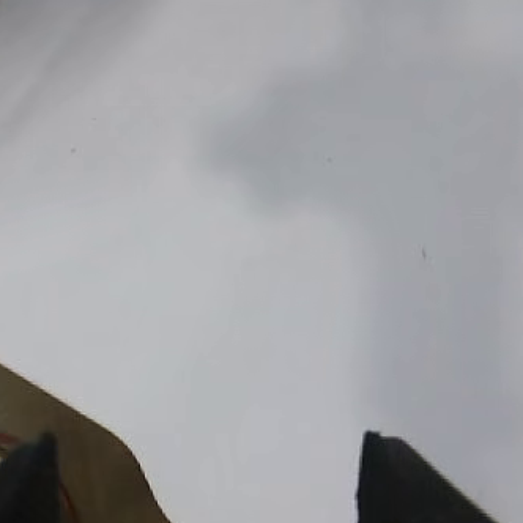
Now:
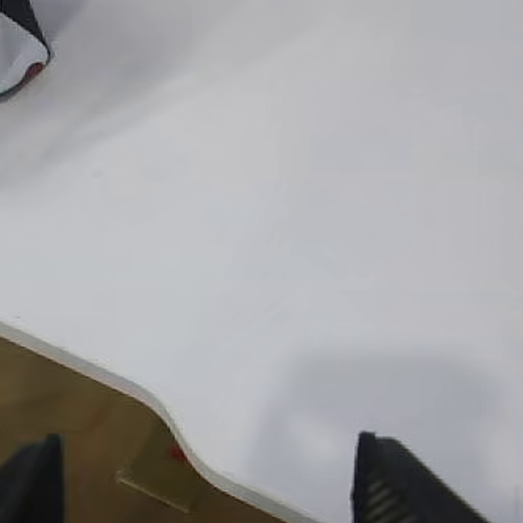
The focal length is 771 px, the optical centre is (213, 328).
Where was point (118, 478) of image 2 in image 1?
hidden
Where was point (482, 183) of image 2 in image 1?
[498, 212]
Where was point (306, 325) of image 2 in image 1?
[286, 382]
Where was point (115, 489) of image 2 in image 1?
hidden
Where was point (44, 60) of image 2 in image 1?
out of view
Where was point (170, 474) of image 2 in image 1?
hidden
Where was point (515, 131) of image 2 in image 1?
out of view
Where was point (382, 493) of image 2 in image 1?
on the gripper
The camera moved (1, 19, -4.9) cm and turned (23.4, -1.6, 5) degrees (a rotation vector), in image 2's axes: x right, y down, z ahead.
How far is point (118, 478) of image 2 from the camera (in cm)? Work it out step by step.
In image 1: hidden, so can't triangulate
Depth ≈ 128.0 cm
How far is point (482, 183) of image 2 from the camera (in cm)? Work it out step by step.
In image 1: (498, 212)
Lens distortion: small
With the camera's turn undone = (498, 212) rotated by (-23.4, 1.6, -5) degrees = (530, 506)
Parallax in y = 506 - 183 = 323 px
Pixels from centre = 506 - 328 = 178 px
Depth = (focal length × move down - pixels from centre × move ahead) / parallax = (771 × 19 - 178 × (-4.9)) / 323 = (14649 - (-872.2)) / 323 = 15521.2 / 323 = 48.1 cm
